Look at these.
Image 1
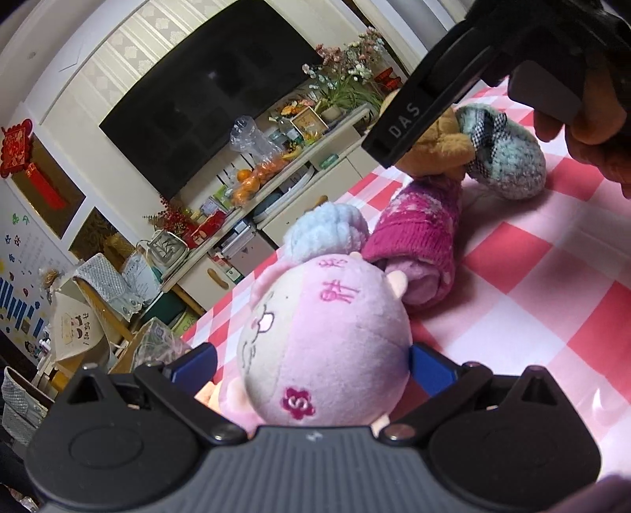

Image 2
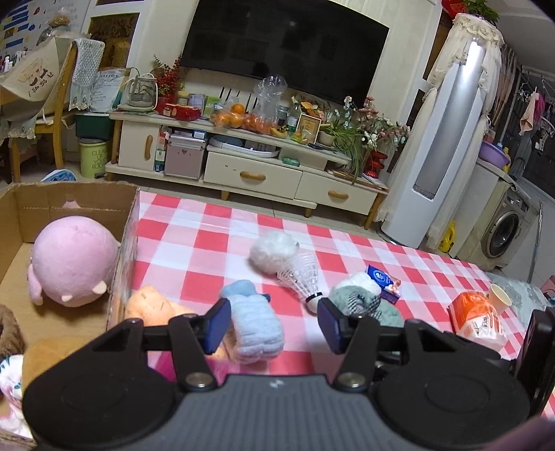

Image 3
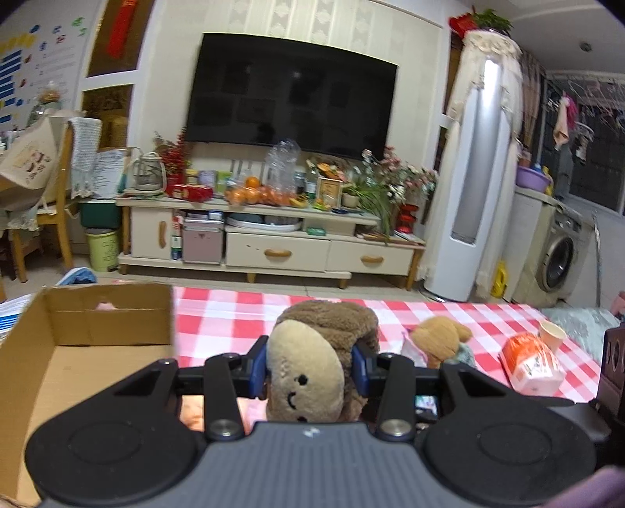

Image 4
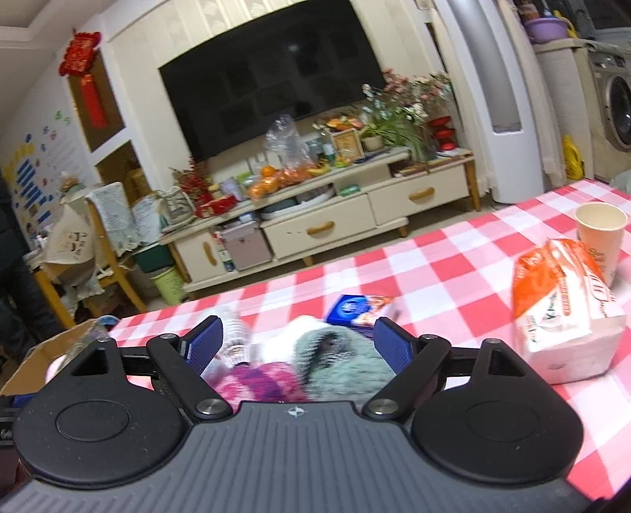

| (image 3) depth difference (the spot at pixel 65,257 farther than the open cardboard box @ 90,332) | 76.3cm |
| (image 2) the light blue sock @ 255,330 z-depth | 20.7cm |
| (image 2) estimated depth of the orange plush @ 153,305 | 19.2cm |
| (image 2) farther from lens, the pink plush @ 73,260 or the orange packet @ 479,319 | the orange packet |
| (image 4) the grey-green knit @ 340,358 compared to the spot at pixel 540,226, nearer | the grey-green knit @ 340,358 |
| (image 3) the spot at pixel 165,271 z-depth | 138.3cm |
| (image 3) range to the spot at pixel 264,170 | 149.4cm |
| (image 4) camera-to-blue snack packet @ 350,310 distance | 30.0cm |
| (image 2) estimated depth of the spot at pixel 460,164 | 118.7cm |
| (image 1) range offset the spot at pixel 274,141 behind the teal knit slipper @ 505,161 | 116.3cm |
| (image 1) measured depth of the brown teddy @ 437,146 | 17.4cm |
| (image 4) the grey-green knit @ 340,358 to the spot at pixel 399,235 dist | 123.2cm |
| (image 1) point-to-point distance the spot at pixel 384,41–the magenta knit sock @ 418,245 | 150.0cm |
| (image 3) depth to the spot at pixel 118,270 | 131.7cm |
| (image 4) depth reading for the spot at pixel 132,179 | 159.4cm |
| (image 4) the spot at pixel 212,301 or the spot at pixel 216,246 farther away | the spot at pixel 216,246 |
